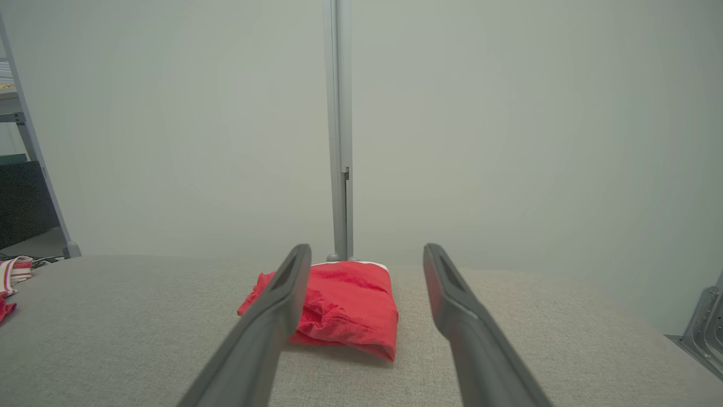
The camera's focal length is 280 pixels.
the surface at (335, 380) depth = 25.6 cm
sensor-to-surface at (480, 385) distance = 6.0 cm
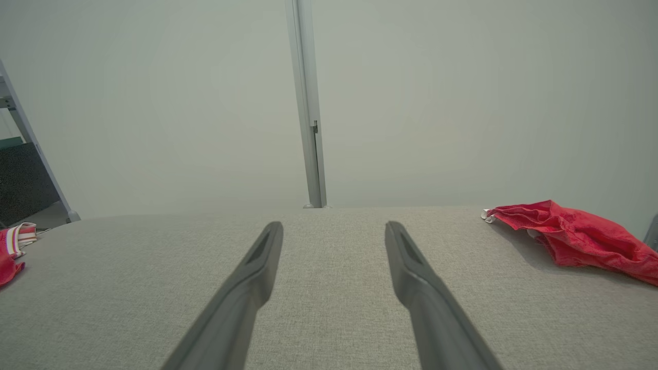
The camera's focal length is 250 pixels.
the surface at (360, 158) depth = 74.1 cm
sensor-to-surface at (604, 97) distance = 57.5 cm
